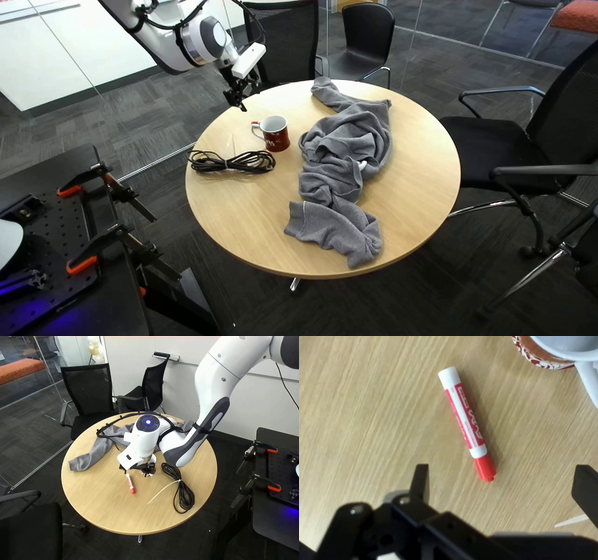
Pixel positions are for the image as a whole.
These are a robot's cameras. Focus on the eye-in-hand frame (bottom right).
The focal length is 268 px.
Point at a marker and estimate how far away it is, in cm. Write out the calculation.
Location: (466, 418)
Opposite edges: (445, 369), (491, 480)
Size in pixels = sqrt((491 - 445)^2 + (480 - 369)^2) = 120 px
Physical size: about 11.9 cm
Depth = focal length * physical size / size in pixels = 268 * 11.9 / 120 = 26.6 cm
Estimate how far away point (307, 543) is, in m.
0.357
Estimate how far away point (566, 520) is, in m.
0.280
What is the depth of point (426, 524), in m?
0.092
